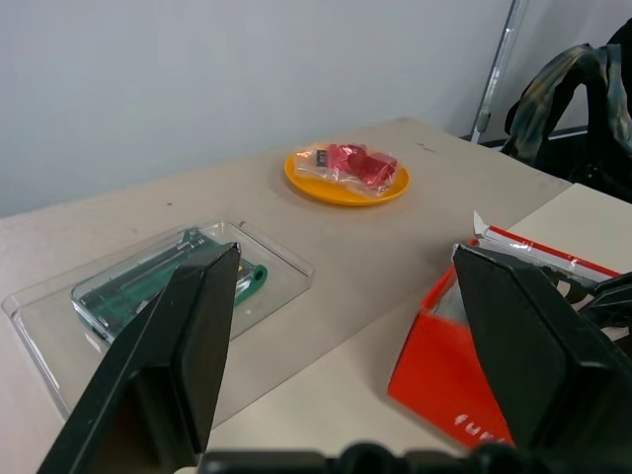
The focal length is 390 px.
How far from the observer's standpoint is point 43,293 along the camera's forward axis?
14.40 inches

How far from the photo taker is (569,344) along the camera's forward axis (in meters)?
0.062

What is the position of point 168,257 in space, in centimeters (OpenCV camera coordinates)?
(-14.7, 1.9, 38.8)

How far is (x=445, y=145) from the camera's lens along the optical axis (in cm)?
76.7

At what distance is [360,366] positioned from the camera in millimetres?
332

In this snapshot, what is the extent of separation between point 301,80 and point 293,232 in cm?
47.1

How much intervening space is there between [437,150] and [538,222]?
252mm

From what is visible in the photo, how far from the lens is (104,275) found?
366 millimetres

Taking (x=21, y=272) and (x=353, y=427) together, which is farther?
(x=21, y=272)

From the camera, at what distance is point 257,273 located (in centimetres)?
38.6

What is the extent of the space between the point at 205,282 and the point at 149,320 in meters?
0.013

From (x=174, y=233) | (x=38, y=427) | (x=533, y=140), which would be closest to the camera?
(x=38, y=427)

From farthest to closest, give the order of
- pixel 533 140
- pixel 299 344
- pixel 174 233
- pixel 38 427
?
pixel 533 140 → pixel 174 233 → pixel 299 344 → pixel 38 427

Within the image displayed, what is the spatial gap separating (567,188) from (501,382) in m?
0.713

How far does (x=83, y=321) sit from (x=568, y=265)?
1.523 feet

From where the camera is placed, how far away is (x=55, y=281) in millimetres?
380

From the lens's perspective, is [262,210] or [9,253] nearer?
[9,253]

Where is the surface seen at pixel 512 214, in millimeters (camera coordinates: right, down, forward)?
(288, -35, 570)

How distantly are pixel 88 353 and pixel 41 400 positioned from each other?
1.77 inches

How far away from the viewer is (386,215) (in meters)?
0.535

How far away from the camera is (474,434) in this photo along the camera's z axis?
25.2cm

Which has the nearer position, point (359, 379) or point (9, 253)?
point (359, 379)

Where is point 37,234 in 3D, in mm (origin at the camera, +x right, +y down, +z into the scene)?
(-320, -5, 441)
